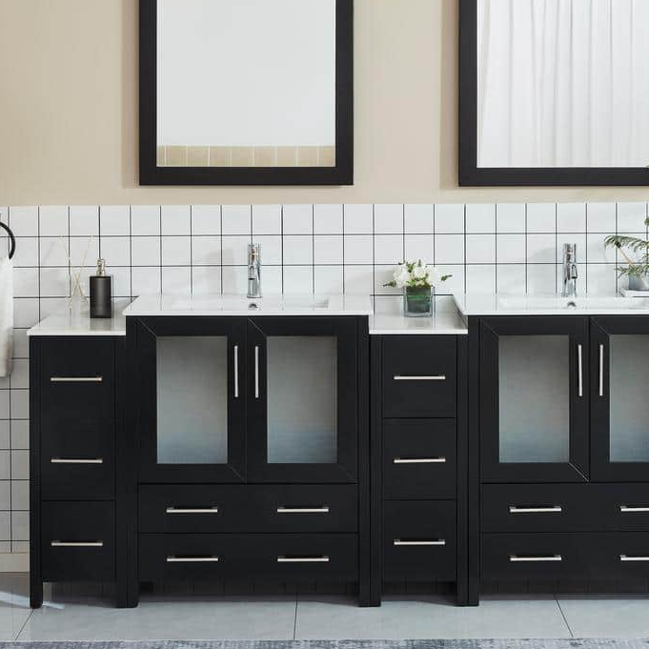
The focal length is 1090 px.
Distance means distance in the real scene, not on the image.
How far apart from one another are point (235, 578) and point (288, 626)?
225 millimetres

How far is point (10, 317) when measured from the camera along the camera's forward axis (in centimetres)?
363

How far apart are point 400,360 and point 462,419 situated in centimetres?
25

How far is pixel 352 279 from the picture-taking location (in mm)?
3660

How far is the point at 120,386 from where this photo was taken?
3.26 meters

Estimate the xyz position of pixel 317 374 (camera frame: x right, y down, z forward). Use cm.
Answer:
(-2, 15, 326)

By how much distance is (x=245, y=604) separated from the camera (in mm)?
3372

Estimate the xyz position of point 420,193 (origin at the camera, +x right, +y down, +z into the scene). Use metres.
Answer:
(0.32, -0.43, 3.62)

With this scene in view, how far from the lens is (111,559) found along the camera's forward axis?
3300 millimetres

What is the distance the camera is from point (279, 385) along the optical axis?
3.27 m

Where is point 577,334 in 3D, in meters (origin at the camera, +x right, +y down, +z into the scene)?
(0.75, 0.03, 3.21)

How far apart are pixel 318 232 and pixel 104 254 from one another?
71cm

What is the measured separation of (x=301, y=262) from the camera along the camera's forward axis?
365cm

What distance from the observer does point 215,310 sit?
3254 millimetres

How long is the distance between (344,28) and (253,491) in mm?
1510

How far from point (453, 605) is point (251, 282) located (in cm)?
120

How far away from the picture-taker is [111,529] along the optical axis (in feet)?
10.8

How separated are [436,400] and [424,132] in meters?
0.94
